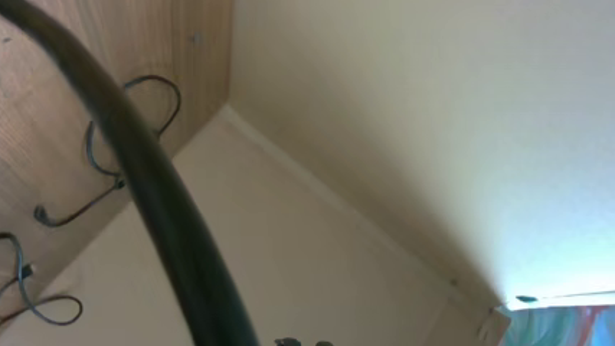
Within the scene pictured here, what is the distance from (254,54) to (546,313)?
2581mm

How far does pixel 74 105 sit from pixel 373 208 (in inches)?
24.01

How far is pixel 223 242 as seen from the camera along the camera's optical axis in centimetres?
93.0

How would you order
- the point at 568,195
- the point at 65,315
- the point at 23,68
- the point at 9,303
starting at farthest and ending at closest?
the point at 65,315
the point at 9,303
the point at 568,195
the point at 23,68

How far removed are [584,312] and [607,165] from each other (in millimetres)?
2673

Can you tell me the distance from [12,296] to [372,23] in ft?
2.27

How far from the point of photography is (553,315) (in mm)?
2658

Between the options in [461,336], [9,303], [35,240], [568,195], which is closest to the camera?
[568,195]

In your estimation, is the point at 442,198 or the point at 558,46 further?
the point at 442,198

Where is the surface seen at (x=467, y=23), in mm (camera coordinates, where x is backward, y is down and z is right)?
(-497, -156, 169)

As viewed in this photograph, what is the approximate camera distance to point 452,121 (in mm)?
631

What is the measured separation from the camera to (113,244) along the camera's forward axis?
888 millimetres

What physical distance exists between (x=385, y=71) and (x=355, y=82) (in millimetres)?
69

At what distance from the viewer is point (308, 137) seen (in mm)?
911

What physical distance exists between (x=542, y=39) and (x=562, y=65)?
0.04 metres

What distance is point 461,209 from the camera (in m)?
0.78

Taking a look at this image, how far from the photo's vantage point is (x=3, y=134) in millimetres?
481

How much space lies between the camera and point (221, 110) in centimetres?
101.4

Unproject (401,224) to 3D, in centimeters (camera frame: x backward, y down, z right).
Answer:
(-94.9, 10.5, 19.1)

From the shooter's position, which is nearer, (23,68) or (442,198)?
(23,68)

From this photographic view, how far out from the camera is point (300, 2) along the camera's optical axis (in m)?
0.64

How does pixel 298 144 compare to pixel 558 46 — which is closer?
pixel 558 46

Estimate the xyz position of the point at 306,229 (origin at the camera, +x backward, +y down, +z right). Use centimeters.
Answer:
(-97.1, 11.9, -0.2)
